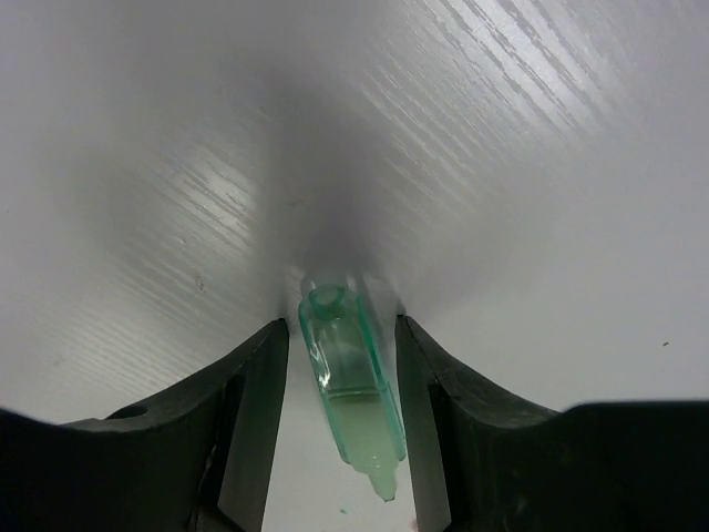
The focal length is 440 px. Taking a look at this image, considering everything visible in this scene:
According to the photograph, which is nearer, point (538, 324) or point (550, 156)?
point (550, 156)

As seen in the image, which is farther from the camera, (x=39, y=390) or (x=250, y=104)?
(x=39, y=390)

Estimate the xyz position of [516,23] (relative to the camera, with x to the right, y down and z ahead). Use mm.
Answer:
(38, -58, 103)

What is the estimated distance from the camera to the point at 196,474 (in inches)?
2.38

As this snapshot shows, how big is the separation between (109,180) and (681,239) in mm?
173

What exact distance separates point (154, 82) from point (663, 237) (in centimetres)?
15.3

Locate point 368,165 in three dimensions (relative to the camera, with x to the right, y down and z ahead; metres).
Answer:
(0.003, -0.029, 0.122)

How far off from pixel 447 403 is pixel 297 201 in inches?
2.91

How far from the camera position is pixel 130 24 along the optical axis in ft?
0.34

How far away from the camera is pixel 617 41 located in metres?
0.10

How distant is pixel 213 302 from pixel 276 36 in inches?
3.33

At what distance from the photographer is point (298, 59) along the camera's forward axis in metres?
0.11

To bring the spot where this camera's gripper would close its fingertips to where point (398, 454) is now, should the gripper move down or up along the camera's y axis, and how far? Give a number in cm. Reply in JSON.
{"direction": "down", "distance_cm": 5.4}

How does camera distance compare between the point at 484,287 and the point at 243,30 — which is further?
the point at 484,287

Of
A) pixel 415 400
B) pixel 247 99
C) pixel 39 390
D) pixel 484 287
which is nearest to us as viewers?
pixel 415 400

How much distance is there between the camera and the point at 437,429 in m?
0.06

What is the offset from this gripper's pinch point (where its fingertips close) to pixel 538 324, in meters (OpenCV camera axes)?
(0.069, 0.000, 0.004)

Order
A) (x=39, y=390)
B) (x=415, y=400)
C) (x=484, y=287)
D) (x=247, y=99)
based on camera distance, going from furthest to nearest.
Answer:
(x=39, y=390)
(x=484, y=287)
(x=247, y=99)
(x=415, y=400)

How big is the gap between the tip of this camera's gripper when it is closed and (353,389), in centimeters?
2.3

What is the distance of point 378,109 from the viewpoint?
11.3 centimetres

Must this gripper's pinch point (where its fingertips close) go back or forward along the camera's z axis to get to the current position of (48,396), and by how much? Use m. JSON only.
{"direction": "forward", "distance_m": 0.022}

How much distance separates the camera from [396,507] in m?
0.21

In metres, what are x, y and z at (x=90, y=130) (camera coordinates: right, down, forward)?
(-0.071, -0.037, 0.116)

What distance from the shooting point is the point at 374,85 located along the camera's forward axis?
110 millimetres

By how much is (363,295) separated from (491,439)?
0.10m

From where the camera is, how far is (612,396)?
17.3cm

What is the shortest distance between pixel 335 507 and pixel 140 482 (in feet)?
0.62
